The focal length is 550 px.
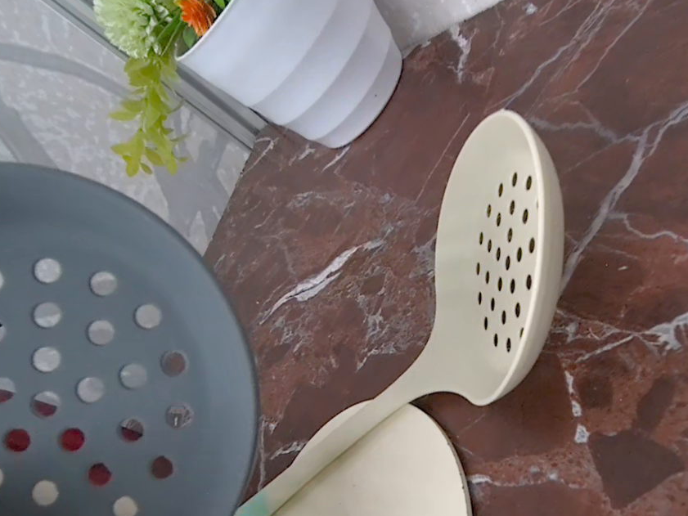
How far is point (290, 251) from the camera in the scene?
0.434 meters

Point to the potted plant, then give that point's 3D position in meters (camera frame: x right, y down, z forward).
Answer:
(294, 49), at (-0.026, -0.120, 0.378)

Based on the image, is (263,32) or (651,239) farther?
(263,32)

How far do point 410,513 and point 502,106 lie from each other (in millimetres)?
209

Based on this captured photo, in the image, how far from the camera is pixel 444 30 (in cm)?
40.8

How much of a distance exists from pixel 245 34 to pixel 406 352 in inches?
8.29

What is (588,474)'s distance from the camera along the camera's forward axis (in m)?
0.168

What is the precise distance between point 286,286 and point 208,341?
26.4 cm

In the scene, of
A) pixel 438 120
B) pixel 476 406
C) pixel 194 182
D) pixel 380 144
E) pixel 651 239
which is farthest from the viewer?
pixel 194 182

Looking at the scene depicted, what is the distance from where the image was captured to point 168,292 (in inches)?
5.82

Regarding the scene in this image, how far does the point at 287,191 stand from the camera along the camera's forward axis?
493 mm

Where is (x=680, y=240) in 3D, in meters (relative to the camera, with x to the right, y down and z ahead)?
(0.122, -0.007, 0.182)

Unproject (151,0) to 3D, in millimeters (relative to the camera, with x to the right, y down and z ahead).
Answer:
(-115, -150, 408)

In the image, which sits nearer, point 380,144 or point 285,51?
point 285,51

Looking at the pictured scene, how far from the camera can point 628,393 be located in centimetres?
17.0

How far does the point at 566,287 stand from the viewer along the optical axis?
0.213 m

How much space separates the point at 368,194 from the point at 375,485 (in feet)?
0.640

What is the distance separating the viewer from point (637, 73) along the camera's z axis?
238mm
